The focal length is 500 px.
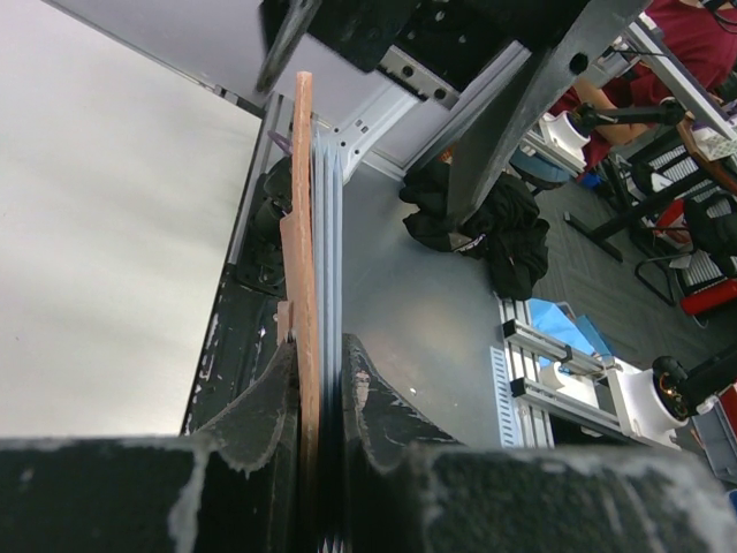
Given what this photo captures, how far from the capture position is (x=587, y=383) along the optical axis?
97.7cm

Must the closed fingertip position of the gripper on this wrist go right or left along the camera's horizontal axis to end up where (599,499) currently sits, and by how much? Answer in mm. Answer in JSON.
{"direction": "right", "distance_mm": 29}

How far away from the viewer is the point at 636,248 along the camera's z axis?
4.09 metres

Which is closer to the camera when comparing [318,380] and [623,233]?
[318,380]

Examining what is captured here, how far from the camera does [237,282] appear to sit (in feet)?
2.02

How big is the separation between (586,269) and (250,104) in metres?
3.00

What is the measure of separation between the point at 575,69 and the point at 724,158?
3793 millimetres

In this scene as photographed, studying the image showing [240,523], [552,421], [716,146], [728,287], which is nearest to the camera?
[240,523]

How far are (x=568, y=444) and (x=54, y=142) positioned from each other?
35.43 inches

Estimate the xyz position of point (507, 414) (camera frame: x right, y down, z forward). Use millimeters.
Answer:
(216, 216, 800)

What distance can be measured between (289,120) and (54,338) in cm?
53.4

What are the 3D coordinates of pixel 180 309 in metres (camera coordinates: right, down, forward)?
(-0.216, 0.037, 0.554)

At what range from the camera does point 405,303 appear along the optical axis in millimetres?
785

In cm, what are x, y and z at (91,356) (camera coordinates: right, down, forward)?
(-27.4, 7.9, 47.1)

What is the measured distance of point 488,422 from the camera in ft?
2.52

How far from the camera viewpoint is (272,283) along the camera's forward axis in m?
0.64

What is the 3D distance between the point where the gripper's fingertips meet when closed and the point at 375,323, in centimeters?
58.0

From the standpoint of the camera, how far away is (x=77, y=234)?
522 mm

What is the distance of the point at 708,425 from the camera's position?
312.8 centimetres

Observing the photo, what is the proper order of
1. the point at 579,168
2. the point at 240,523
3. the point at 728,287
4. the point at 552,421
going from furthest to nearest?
the point at 728,287 > the point at 579,168 > the point at 552,421 > the point at 240,523

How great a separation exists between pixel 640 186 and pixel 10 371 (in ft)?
15.76

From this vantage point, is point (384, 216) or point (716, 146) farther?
point (716, 146)

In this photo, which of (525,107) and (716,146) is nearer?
(525,107)

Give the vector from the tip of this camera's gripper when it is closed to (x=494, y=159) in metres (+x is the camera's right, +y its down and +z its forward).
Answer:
(0.063, -0.065, 0.051)

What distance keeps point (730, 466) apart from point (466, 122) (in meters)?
3.16

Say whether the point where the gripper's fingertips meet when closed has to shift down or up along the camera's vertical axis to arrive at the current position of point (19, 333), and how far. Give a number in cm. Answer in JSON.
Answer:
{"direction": "down", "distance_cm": 3.5}

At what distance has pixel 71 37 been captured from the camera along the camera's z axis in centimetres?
64.9
